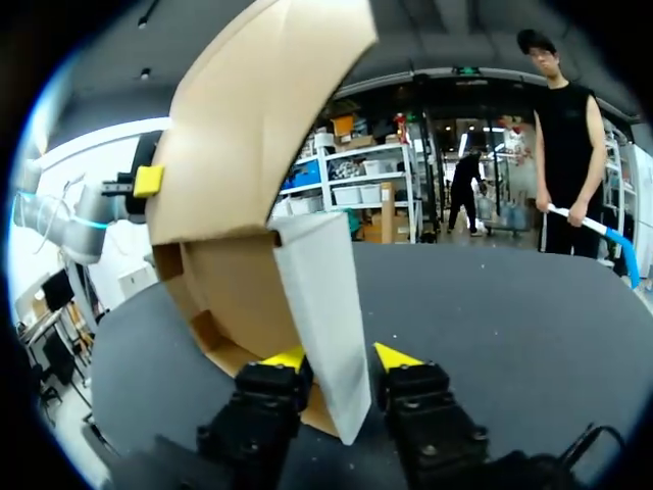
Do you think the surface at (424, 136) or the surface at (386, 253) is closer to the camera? The surface at (386, 253) is closest.
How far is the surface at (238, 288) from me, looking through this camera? The depth is 163 millimeters.
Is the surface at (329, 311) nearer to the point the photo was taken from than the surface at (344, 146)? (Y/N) Y.
